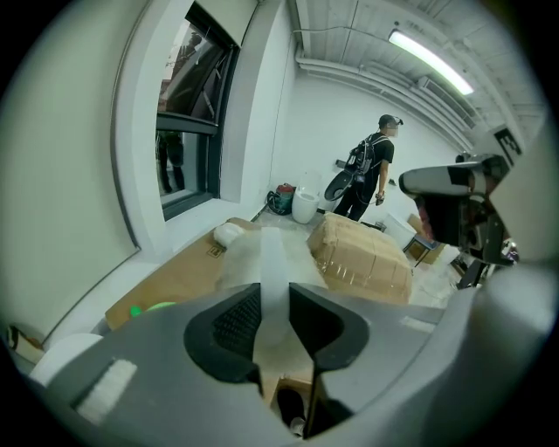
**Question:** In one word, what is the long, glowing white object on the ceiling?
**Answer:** Light

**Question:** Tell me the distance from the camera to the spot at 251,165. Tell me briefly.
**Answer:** Looks like 1.2m.

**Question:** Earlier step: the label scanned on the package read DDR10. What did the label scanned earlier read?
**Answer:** DDR10

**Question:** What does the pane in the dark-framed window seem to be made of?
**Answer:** Glass

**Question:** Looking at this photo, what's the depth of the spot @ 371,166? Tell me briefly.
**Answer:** The spot @ 371,166 sits about 1.2m away.

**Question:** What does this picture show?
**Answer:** A fisheye view past a gripper shows a white room with a dark-framed window, a large tan wrapped package, and a person in dark clothes standing at the back.

